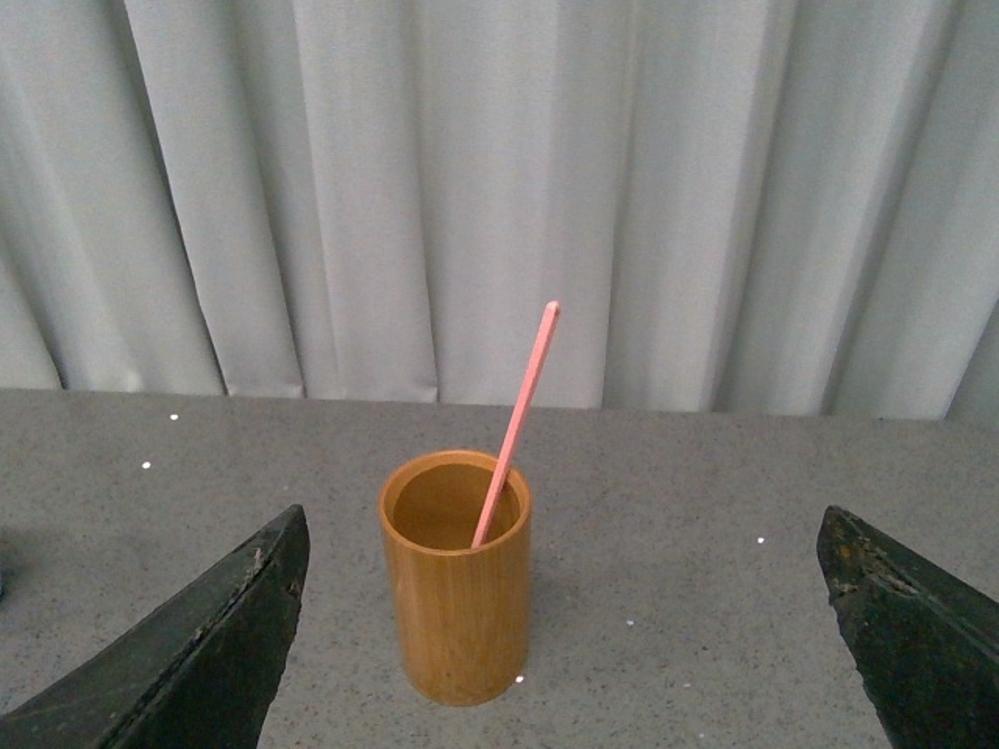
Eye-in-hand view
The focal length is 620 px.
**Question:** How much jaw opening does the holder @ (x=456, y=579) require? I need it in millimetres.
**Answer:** It's about 74 millimetres across.

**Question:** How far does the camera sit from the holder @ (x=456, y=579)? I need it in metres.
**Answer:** I'd estimate 0.307 metres.

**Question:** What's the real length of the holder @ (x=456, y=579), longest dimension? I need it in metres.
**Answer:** Around 0.148 metres, longest side.

